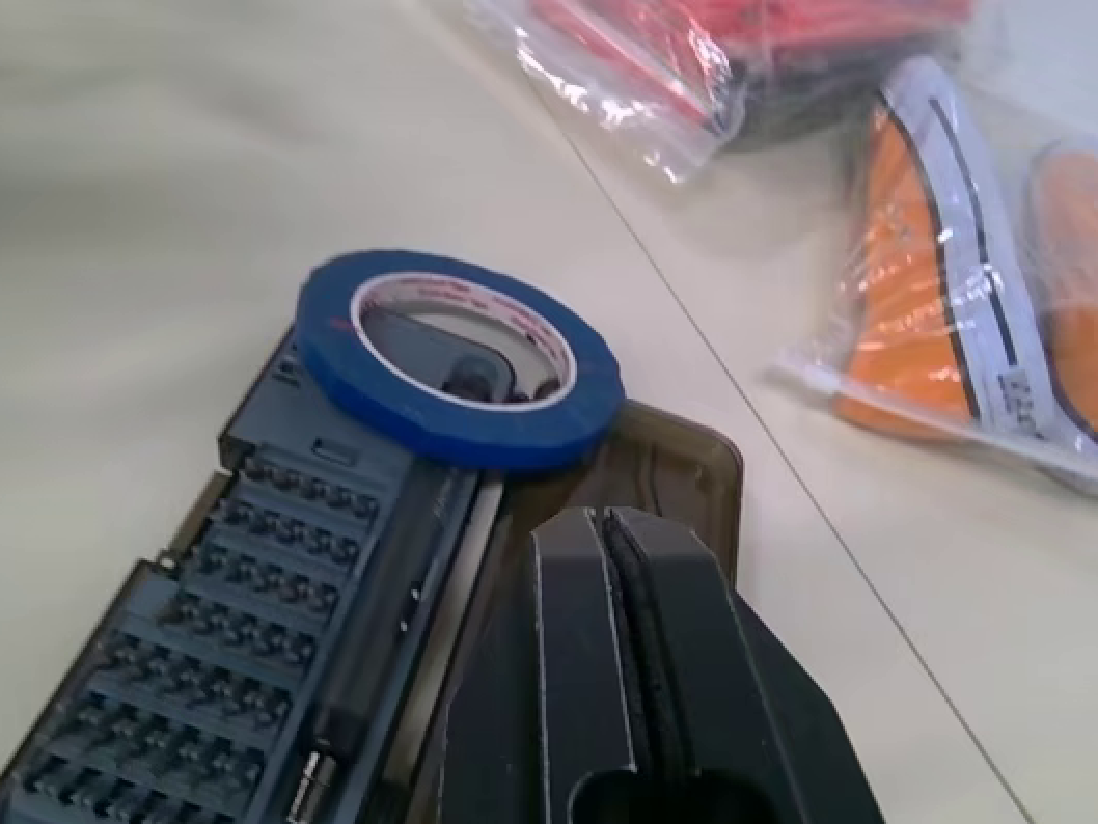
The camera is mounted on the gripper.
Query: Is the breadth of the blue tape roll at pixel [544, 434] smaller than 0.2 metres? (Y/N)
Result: Y.
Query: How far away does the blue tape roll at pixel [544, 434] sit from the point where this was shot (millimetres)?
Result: Approximately 259 millimetres.
